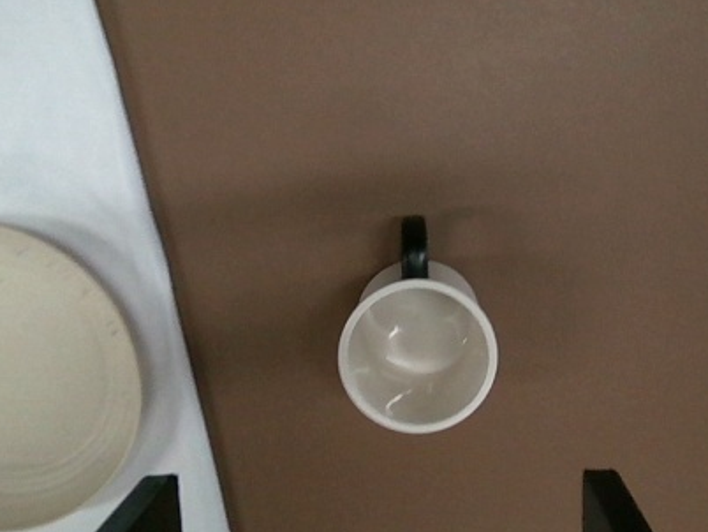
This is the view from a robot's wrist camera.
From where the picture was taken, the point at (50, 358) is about 0.513 m away.
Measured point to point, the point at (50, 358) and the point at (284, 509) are 0.204 m apart.
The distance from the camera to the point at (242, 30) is 0.462 m.
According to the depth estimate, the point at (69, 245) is 0.497 m from the camera.
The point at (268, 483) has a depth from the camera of 0.532 m.
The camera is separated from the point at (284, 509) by 0.536 m.
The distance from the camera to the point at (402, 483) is 0.523 m.
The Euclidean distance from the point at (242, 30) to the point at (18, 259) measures 0.222 m.
